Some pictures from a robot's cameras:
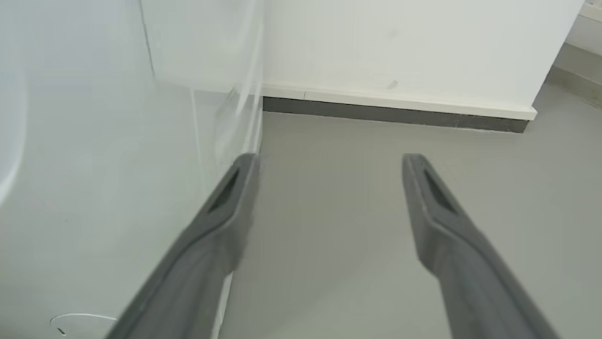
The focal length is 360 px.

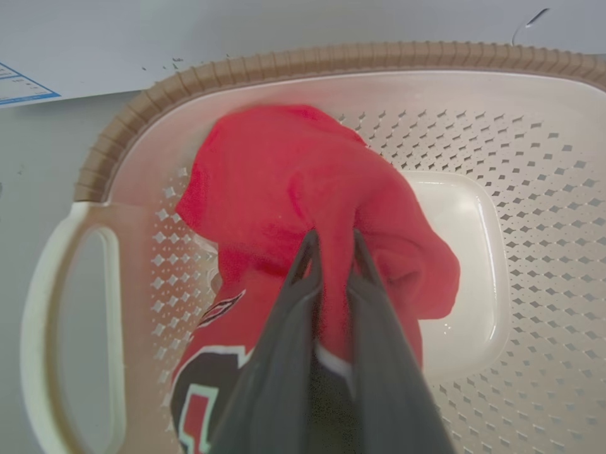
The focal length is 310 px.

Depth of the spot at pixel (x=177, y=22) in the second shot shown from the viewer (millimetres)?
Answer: Around 204 mm.
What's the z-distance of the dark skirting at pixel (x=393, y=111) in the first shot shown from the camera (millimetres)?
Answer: Roughly 899 mm from the viewpoint.
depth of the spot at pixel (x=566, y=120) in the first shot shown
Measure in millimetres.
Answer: Maybe 968 mm.
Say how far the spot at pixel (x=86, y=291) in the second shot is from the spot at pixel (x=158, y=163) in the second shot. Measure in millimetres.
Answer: It's about 220 mm.
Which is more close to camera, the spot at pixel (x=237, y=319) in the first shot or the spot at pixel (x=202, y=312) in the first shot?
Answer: It's the spot at pixel (x=202, y=312) in the first shot.
